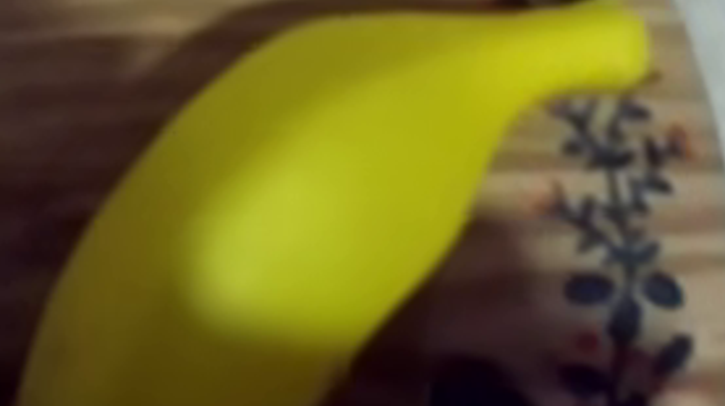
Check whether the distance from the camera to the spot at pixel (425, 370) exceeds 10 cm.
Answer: Yes
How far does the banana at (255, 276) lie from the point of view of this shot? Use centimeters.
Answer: Approx. 10.1 cm
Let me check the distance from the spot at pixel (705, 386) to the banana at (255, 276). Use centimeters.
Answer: Approx. 8.1 cm
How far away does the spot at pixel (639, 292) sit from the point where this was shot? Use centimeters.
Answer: Approx. 14.1 cm
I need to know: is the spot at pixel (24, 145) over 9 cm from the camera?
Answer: Yes
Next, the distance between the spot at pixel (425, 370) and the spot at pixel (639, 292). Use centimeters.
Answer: Approx. 3.3 cm
